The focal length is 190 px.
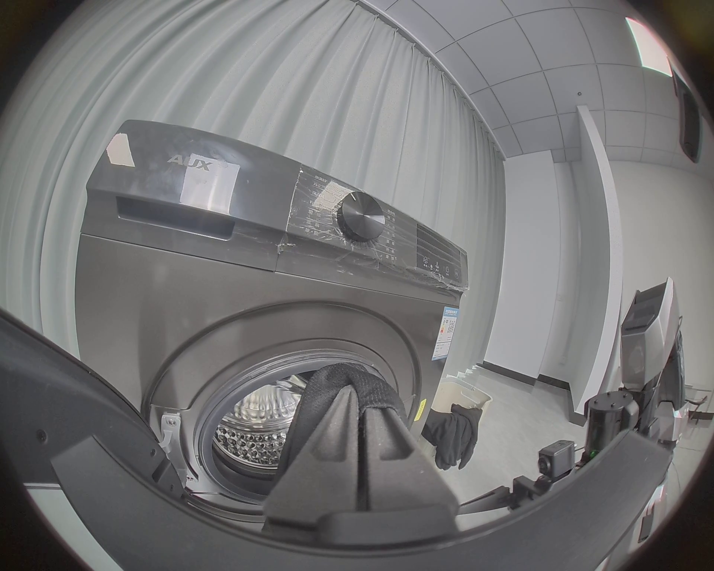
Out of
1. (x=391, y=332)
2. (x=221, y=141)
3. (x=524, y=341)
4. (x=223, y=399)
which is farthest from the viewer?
(x=524, y=341)

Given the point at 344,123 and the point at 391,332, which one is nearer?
the point at 391,332

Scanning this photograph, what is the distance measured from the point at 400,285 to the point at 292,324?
0.156m

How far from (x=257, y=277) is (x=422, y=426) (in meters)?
0.480

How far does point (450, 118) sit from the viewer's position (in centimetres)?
125.2

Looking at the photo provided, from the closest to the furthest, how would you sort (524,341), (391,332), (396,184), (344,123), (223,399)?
(223,399), (391,332), (344,123), (396,184), (524,341)

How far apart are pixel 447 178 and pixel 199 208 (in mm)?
1512

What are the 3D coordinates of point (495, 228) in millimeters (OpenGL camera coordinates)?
(1562, 633, -1831)

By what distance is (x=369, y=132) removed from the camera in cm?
84.4

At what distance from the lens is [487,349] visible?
204.2 cm

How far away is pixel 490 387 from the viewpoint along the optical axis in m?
1.501

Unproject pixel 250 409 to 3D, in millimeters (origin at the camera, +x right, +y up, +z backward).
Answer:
(-291, -344, -434)

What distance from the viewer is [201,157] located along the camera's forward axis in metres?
0.128

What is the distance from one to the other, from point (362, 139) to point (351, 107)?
0.194 metres

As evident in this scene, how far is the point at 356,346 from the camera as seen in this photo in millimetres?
262

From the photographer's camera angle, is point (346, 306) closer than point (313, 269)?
No

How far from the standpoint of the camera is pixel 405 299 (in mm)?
285

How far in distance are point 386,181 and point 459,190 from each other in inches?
31.54

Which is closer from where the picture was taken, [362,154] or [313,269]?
[313,269]

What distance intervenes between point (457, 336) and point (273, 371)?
170.8 centimetres

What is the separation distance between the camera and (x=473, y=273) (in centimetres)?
156.5

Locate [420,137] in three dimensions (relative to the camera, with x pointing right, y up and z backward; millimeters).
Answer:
(424, 977, -1047)

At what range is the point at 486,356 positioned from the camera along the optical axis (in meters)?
2.038
